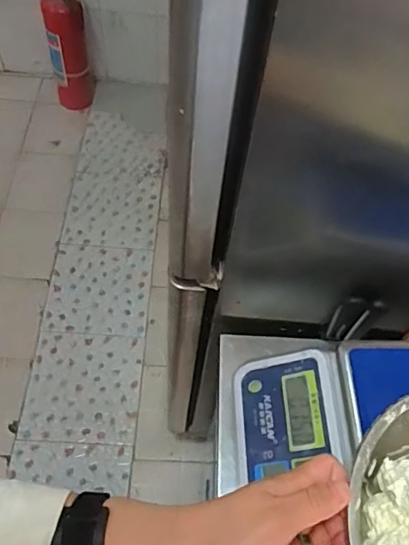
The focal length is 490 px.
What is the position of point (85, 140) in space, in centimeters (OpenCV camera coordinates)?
(-41.2, -45.8, 171.1)

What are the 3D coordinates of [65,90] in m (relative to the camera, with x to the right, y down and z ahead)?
(-0.482, -0.633, 1.710)

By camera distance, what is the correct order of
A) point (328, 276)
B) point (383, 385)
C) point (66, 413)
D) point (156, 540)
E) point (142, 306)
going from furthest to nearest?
point (142, 306), point (66, 413), point (328, 276), point (383, 385), point (156, 540)

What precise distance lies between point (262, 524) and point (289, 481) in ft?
0.12

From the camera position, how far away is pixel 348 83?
54.4 centimetres

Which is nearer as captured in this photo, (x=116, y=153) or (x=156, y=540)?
(x=156, y=540)

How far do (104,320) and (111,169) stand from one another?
0.53 m

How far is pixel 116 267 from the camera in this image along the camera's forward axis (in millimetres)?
1497

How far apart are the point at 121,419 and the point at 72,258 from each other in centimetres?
51.4

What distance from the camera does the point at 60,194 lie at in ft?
5.18

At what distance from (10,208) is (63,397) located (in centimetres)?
63.2

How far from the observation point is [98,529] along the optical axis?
32.3 centimetres

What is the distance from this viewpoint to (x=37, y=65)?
175.4 centimetres

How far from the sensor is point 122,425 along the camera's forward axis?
4.179 feet

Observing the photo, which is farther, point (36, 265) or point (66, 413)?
point (36, 265)

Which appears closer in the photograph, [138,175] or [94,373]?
[94,373]

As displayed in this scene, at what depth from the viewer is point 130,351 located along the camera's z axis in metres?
1.37

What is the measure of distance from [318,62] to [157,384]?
0.99m

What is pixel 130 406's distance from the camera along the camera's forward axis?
1306 millimetres

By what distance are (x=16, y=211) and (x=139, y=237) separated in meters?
0.39

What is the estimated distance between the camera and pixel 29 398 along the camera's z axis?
1285 mm

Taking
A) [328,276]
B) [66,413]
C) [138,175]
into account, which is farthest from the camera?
[138,175]

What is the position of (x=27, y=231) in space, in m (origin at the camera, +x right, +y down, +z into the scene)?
(-0.543, -0.127, 1.519)
